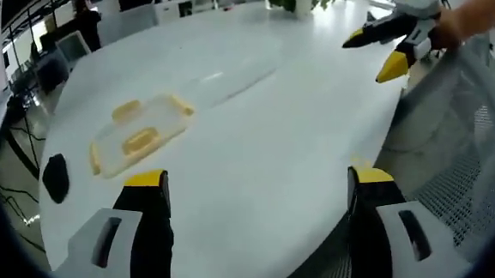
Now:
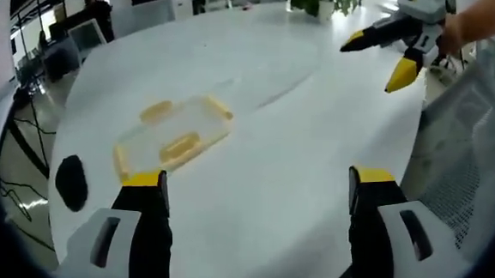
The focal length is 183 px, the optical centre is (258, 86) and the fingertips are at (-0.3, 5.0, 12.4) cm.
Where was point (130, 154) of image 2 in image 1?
[101, 149]
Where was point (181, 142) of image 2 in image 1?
[140, 136]
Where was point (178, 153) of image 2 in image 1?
[138, 147]
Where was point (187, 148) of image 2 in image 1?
[146, 142]
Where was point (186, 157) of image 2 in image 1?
[145, 151]
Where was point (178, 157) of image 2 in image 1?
[137, 150]
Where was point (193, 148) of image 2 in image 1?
[151, 143]
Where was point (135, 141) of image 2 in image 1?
[107, 138]
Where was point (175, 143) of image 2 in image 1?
[135, 138]
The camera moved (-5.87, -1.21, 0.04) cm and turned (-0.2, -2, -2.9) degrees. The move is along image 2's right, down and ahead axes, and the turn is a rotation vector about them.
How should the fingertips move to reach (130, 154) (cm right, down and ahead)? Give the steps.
In image 1: (101, 149)
Lens distortion: too large to triangulate
Depth by eye ~ 21.3 cm
Right of the camera ~ -19.5 cm
Down from the camera ~ 10.3 cm
From the fingertips = (right, down, depth) - fingertips = (-19.5, 10.3, 21.3) - (-0.3, 5.0, 12.4) = (-19.2, 5.3, 8.9) cm
Between the fingers? no
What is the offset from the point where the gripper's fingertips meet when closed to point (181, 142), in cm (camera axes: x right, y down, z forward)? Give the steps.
In image 1: (140, 136)
Lens distortion: too large to triangulate
Depth by eye ~ 20.5 cm
Right of the camera ~ -9.6 cm
Down from the camera ~ 6.8 cm
From the fingertips = (right, down, depth) - fingertips = (-9.6, 6.8, 20.5) - (-0.3, 5.0, 12.4) = (-9.3, 1.8, 8.1) cm
Between the fingers? no
